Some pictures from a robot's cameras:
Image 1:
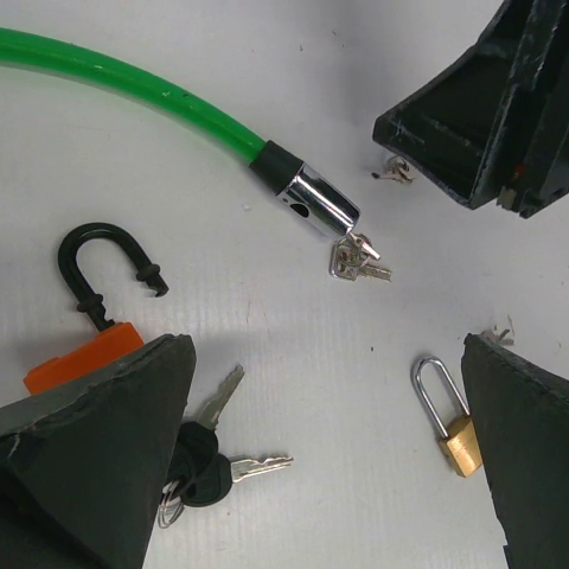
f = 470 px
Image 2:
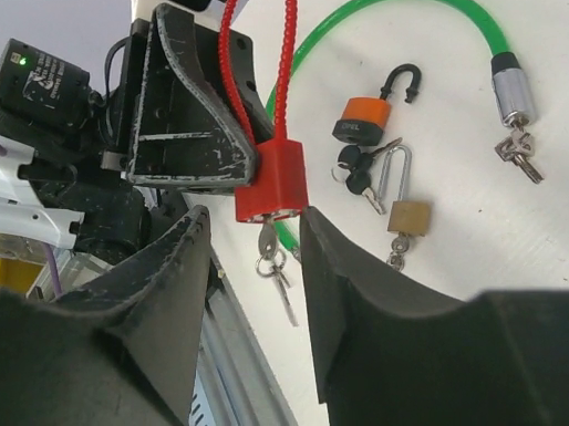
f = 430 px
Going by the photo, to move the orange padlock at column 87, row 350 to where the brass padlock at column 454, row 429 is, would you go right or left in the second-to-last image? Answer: Right.
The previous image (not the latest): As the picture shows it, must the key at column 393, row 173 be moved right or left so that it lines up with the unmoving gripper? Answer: Left.
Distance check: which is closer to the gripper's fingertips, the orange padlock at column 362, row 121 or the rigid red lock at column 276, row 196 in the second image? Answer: The rigid red lock.
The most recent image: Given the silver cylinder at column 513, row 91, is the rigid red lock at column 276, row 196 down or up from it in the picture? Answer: Down.
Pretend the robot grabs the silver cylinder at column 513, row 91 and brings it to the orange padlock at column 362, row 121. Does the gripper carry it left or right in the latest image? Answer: Left.
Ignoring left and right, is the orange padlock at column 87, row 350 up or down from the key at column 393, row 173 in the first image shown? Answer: Down.
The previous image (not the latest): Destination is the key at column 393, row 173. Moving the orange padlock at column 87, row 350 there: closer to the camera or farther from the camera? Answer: Farther.
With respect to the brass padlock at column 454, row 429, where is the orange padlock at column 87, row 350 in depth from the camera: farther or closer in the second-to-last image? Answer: Closer.
